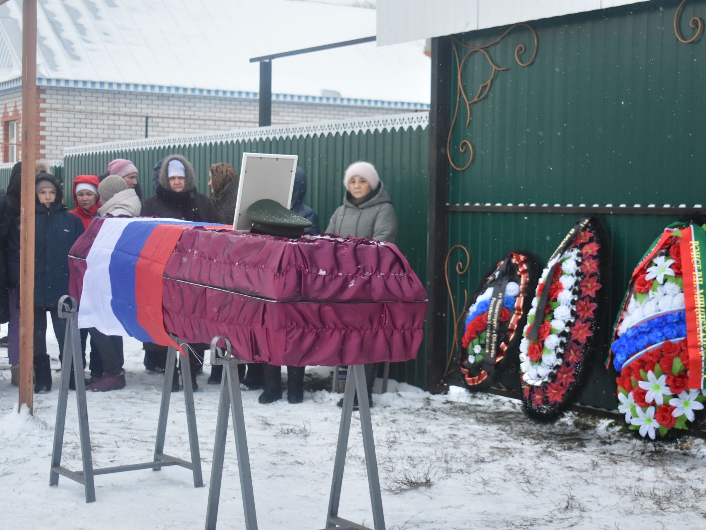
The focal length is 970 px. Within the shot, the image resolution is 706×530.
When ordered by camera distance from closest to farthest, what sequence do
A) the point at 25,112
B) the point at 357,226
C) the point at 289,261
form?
the point at 289,261, the point at 25,112, the point at 357,226

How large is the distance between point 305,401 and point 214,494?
9.81 feet

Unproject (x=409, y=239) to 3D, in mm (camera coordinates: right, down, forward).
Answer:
(436, -199, 7457)

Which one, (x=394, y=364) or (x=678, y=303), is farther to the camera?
(x=394, y=364)

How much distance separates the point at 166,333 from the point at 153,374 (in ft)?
12.6

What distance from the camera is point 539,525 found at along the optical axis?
4.30 metres

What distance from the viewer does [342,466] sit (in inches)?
162

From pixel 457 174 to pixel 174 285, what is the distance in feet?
11.5

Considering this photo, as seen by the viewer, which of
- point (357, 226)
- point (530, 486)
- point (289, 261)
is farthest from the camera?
point (357, 226)

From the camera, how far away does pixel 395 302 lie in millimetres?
3670

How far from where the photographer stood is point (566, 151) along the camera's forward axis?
6.33 m

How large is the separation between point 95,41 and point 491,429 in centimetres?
1419

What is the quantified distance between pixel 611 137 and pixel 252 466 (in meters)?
2.98

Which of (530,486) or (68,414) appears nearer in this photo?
(530,486)

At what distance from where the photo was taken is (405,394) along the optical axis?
720 centimetres

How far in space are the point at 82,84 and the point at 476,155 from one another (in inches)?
454

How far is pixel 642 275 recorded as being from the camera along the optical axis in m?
5.62

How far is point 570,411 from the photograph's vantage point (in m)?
6.42

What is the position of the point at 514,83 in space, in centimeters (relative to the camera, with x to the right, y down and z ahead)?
(111, -125, 667)

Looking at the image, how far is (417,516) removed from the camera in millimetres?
4413

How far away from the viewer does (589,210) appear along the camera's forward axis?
6.17 meters

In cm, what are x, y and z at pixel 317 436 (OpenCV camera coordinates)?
(-22, 104, 590)

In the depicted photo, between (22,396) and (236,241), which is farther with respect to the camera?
(22,396)
